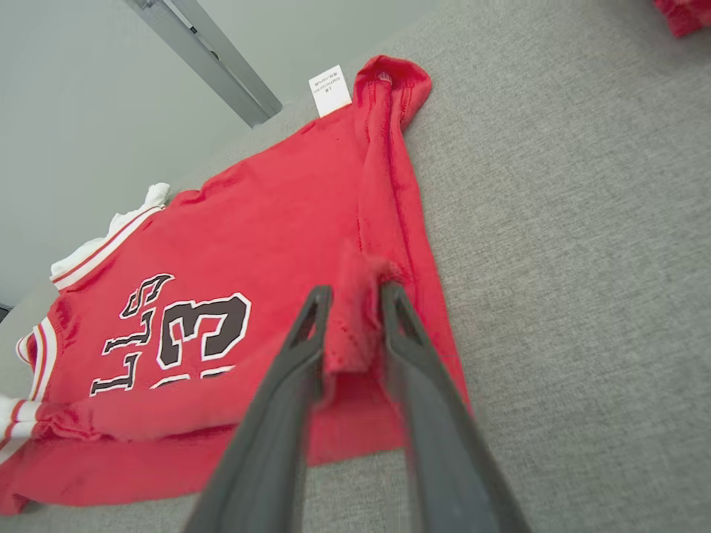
Operator: How far does the camera sit from pixel <58, 222> in m? Answer in JSON.
Robot: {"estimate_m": 0.794}
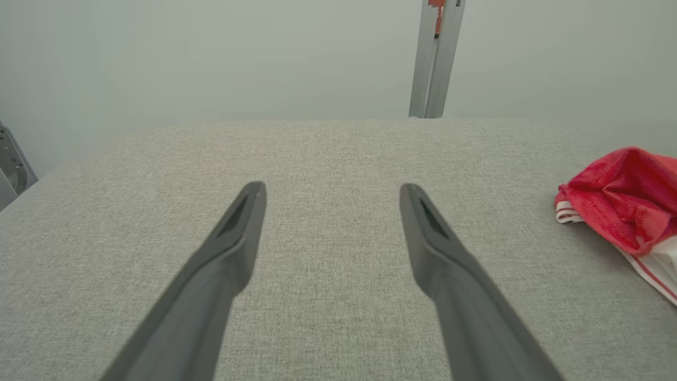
Operator: How far does the camera sit from pixel <154, 39> in m? Answer in JSON.
Robot: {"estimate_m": 0.636}
